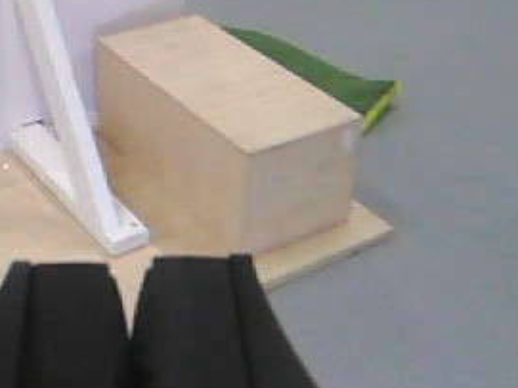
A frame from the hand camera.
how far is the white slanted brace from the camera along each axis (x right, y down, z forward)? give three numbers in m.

(-0.120, 0.019, 1.582)

